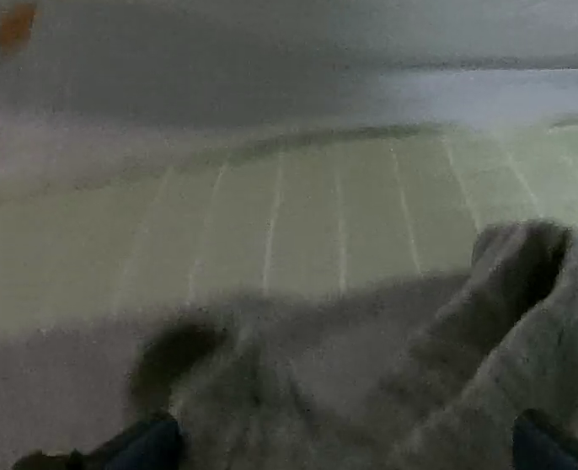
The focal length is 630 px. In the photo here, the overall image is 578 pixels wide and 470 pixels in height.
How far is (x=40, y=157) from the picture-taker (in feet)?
1.449

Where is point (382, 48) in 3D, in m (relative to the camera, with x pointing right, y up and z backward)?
(0.064, 0.132, -0.424)

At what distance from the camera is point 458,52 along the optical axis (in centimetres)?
42.5

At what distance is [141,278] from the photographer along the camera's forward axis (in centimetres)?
31.1

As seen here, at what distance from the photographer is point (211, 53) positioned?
0.425 meters

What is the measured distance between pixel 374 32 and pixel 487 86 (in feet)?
0.305

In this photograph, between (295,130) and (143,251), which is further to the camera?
(295,130)

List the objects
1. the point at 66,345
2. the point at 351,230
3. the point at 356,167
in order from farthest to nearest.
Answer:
the point at 356,167 > the point at 351,230 > the point at 66,345

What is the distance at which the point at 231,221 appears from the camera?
13.71 inches

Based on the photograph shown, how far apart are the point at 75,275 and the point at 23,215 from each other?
9.8cm

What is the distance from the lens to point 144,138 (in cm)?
44.1

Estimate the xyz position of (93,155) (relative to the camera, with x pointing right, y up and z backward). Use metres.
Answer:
(-0.143, 0.058, -0.439)

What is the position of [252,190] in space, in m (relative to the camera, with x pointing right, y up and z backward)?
(-0.022, 0.027, -0.376)

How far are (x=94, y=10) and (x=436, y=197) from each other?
0.875 feet

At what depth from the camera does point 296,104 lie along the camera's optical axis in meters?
0.439

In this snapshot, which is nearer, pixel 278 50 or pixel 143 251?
pixel 143 251

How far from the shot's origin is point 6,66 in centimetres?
43.4

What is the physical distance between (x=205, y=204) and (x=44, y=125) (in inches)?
6.97

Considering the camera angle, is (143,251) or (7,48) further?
(7,48)

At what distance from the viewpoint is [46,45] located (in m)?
0.423

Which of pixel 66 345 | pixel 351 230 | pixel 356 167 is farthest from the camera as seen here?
pixel 356 167

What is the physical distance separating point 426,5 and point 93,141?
0.841 ft

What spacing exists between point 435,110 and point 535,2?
0.108m
